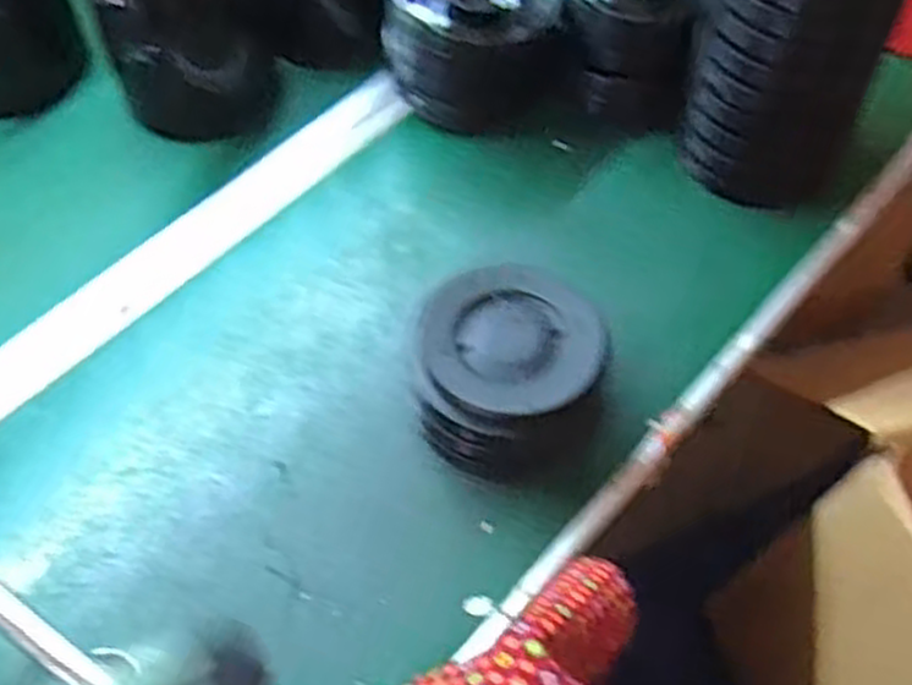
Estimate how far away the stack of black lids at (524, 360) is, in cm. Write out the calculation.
Endpoints: (512, 264), (512, 480)
Actual size ≈ 13.4 cm
Size in pixels = 480 - 264 = 216 px
Focal length ≈ 940 px
Depth = focal length * actual size / size in pixels = 940 * 13.4 / 216 = 58.3 cm
